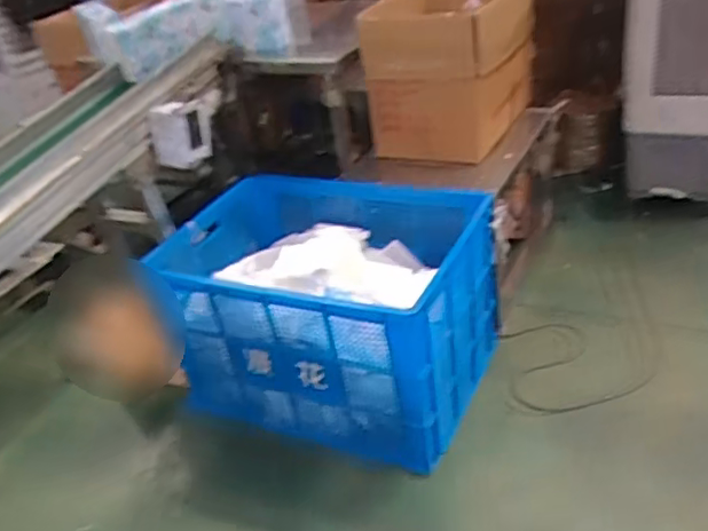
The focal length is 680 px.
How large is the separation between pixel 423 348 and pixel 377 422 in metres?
0.291

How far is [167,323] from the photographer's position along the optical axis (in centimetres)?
181.0

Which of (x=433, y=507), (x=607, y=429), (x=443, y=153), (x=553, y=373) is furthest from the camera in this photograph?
(x=443, y=153)

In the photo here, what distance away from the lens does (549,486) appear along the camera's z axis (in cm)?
164.3

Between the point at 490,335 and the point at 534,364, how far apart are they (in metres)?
0.154

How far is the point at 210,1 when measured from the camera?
182.5 centimetres

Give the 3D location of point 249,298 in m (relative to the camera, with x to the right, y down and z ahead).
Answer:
(-0.250, 0.078, 1.631)

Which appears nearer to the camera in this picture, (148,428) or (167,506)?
(167,506)

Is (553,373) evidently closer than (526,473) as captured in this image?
No

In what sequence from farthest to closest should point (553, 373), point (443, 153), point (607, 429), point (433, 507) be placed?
point (443, 153) → point (553, 373) → point (607, 429) → point (433, 507)

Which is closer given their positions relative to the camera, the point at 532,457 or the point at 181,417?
the point at 532,457

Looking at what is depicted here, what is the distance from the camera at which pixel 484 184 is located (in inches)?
88.46

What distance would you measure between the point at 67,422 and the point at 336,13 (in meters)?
1.775

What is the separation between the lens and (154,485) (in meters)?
1.741

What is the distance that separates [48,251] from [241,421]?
116.7cm

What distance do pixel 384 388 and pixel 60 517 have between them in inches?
34.14

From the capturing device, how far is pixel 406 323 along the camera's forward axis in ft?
4.779

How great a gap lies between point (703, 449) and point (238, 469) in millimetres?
1172

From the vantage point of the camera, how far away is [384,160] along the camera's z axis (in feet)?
7.311

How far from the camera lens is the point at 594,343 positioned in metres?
2.086

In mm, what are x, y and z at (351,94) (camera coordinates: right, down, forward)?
(-10, -604, 2408)

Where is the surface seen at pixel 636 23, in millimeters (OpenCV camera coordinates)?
(1053, -903, 2547)

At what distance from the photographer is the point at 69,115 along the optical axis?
6.431 ft
